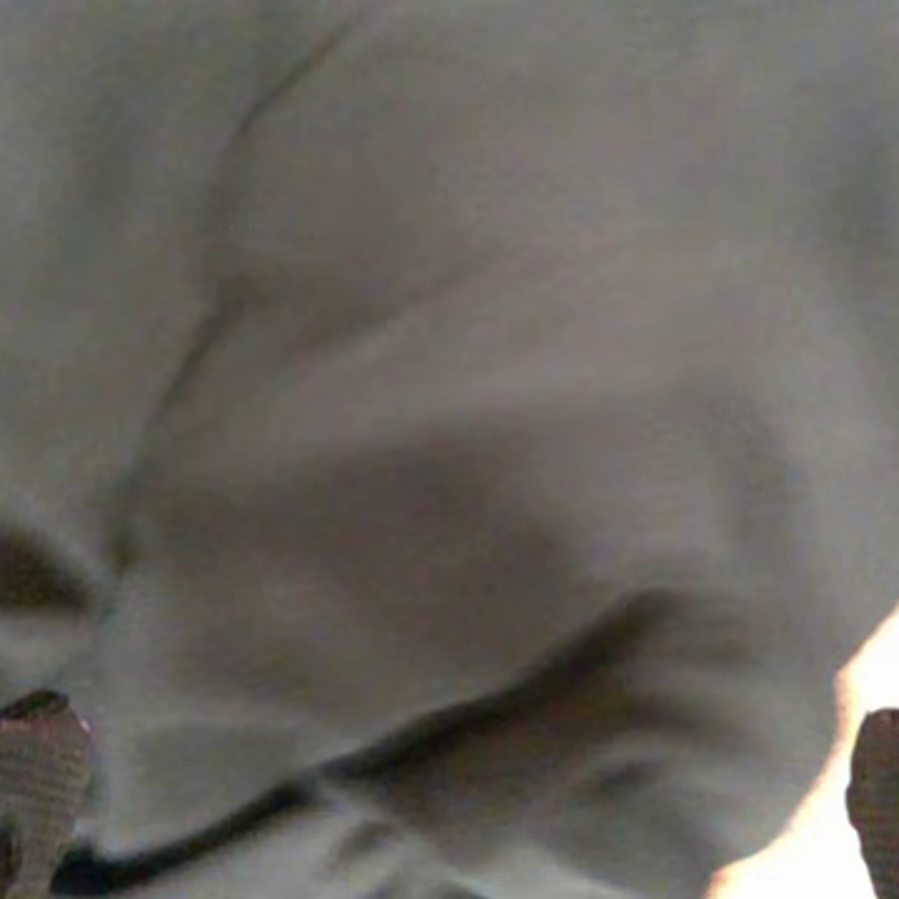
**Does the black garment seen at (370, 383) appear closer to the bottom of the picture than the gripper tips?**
no

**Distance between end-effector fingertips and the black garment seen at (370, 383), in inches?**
around 2.4 inches

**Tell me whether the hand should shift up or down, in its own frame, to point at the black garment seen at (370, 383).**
up

